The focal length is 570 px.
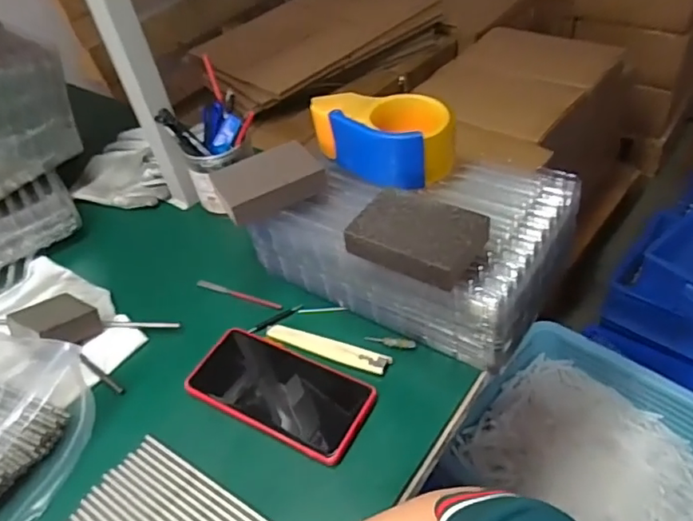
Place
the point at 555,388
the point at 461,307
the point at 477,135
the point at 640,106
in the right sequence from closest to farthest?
1. the point at 461,307
2. the point at 555,388
3. the point at 477,135
4. the point at 640,106

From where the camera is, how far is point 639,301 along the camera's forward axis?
1.215m

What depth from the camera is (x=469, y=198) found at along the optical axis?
0.543 metres

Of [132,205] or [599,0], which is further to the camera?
[599,0]

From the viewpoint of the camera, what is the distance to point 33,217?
0.649m

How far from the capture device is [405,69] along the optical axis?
1155 millimetres

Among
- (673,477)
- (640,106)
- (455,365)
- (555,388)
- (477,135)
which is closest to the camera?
(455,365)

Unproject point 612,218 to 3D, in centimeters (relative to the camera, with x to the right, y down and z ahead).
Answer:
(68.5, -10.8, 146.2)

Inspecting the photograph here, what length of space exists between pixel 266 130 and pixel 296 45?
7.59 inches

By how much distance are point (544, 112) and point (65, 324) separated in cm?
84.4

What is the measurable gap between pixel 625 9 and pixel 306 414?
1236mm

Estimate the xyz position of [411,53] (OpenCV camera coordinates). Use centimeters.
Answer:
(13.3, -42.1, 116.0)

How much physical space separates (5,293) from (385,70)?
80.2cm

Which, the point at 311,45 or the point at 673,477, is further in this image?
the point at 311,45

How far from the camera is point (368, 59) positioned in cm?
111.8

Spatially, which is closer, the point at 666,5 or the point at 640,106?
the point at 666,5

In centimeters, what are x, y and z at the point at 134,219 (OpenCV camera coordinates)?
(-26.9, -5.2, 72.0)

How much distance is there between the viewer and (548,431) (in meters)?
0.751

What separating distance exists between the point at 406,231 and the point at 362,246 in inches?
1.47

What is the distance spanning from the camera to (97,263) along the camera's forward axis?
0.689 m

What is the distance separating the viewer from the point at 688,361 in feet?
3.852

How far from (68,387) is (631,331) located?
113.9 centimetres

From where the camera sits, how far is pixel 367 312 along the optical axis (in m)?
0.546
